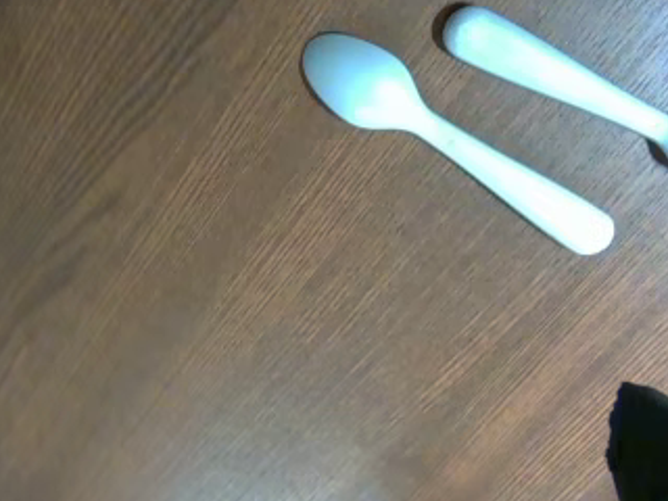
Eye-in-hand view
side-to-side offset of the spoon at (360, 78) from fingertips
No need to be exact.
right by 45 mm
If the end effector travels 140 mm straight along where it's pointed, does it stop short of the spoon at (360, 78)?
yes
